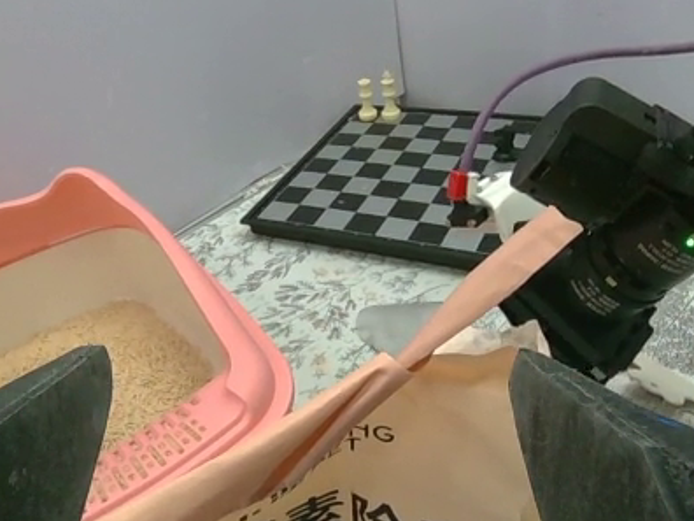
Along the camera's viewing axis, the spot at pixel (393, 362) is nineteen centimetres out.
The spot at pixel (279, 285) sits seventy centimetres from the camera.
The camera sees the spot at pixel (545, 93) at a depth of eighty-nine centimetres.
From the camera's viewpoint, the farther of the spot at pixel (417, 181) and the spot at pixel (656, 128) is the spot at pixel (417, 181).
